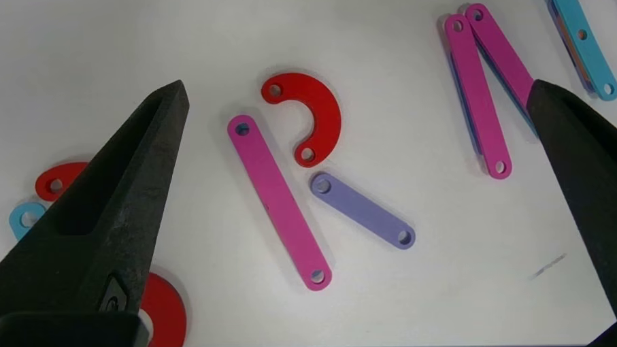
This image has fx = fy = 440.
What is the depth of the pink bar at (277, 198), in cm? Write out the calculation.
Actual span ~ 13.1 cm
Edges: (235, 117), (323, 288)
Span in the image = sqrt((323 - 235)**2 + (288 - 117)**2) = 192 px
Depth = focal length * actual span / span in the image = 440 * 13.1 / 192 = 30.0 cm
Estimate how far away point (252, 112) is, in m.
0.31
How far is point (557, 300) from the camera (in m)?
0.35
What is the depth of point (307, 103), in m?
0.31
